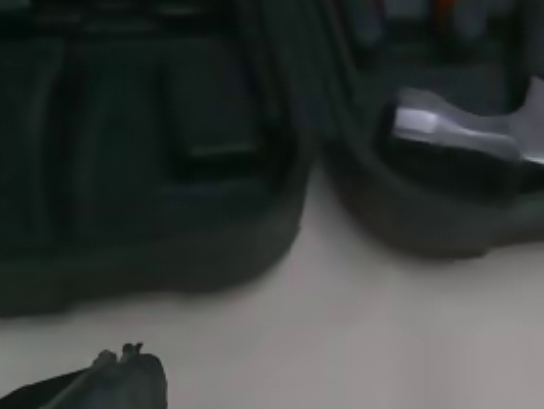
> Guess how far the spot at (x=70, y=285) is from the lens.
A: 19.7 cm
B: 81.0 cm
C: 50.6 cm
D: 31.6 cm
A: 19.7 cm
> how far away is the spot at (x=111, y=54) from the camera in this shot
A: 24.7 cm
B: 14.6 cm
A: 24.7 cm
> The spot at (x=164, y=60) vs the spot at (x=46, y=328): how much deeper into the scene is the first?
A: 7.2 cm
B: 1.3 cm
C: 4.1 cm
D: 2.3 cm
C: 4.1 cm
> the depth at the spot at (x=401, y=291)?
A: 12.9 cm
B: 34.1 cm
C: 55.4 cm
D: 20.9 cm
D: 20.9 cm
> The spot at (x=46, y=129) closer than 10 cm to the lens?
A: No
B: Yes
A: No
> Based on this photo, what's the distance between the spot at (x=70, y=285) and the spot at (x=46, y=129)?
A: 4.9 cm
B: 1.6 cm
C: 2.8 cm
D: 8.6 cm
A: 4.9 cm
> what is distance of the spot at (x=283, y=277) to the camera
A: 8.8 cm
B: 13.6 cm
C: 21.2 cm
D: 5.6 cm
C: 21.2 cm
